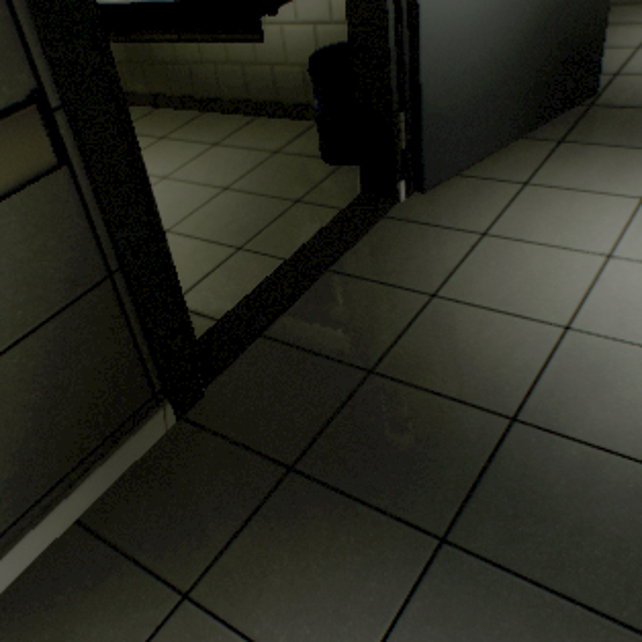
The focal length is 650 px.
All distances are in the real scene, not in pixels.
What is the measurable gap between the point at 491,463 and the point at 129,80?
14.4 feet

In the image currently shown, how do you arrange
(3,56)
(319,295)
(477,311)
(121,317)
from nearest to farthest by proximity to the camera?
1. (3,56)
2. (121,317)
3. (477,311)
4. (319,295)

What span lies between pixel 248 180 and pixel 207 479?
2168mm

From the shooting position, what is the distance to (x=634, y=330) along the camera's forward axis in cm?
239

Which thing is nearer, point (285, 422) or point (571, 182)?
point (285, 422)

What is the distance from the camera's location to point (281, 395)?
2.31 metres

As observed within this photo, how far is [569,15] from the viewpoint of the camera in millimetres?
3500

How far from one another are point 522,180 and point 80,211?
2.32 m

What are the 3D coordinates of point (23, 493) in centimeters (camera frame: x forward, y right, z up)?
(178, -86, -50)

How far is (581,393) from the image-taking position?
218 centimetres

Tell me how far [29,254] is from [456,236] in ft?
6.39

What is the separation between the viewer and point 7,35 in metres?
1.42

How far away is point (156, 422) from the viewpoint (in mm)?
2169

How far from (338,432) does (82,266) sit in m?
0.96

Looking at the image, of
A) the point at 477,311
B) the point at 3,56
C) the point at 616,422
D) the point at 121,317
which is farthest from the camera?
the point at 477,311

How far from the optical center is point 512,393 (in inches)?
87.0

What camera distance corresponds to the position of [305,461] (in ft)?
6.77

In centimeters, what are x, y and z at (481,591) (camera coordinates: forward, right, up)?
(168, 39, -67)

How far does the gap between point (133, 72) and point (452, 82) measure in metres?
2.94

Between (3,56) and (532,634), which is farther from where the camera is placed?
(532,634)

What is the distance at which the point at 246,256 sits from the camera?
309cm

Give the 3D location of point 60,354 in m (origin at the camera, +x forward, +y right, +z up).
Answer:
(1.78, -0.75, -0.10)

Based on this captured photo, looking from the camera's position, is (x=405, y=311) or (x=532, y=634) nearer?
(x=532, y=634)
